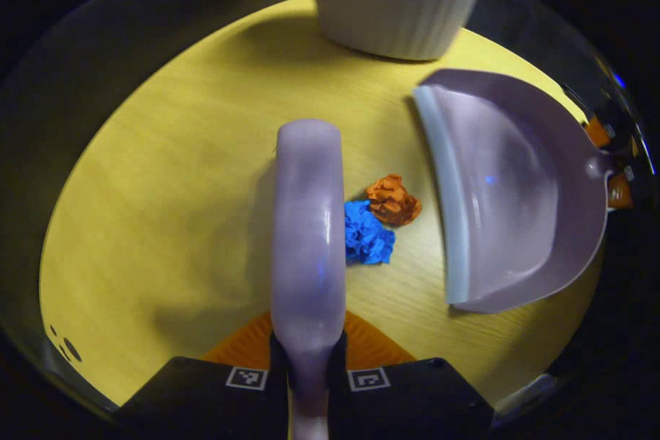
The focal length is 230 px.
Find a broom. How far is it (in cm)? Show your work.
Pixel: (308, 233)
Edge pixels: (270, 291), (345, 291)
Apparent size = 345 - 270 = 75 px
Physical size ≈ 3.8 cm
Distance from the camera = focal length · physical size / apparent size = 230 · 3.8 / 75 = 11.7 cm
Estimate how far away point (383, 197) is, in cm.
15.1
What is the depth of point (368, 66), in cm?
19.8
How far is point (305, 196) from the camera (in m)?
0.118
